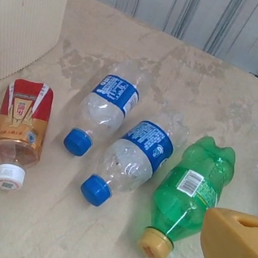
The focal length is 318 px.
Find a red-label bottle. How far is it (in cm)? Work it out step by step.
Position in the image: (21, 127)
Edges: (6, 189), (31, 82)
Span in the image = √((31 - 6)² + (189 - 82)²) = 110 px
Physical span ≈ 13.0 cm
Depth = focal length × physical span / span in the image = 318 × 13.0 / 110 = 37.6 cm
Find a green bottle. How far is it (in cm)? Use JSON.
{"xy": [187, 188], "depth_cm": 32.5}
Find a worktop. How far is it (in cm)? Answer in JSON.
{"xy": [248, 111], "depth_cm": 50.4}
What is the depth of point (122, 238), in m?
0.34
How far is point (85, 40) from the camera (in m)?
0.55
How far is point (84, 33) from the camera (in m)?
0.57
